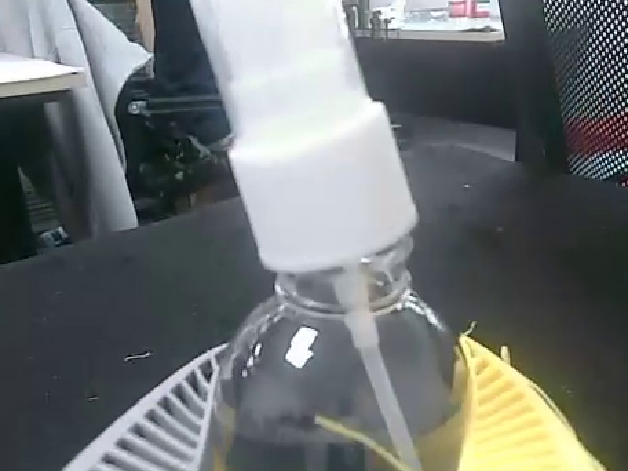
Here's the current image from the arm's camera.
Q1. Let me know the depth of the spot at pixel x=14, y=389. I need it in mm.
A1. 251 mm.

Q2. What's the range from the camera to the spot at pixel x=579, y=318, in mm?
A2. 281 mm.

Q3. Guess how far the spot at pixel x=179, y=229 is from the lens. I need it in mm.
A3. 401 mm.

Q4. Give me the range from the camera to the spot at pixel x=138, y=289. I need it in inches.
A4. 12.8 in.

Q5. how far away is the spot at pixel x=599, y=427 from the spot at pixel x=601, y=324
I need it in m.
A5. 0.074 m.

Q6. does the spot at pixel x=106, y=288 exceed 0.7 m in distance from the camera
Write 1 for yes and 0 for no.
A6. 0

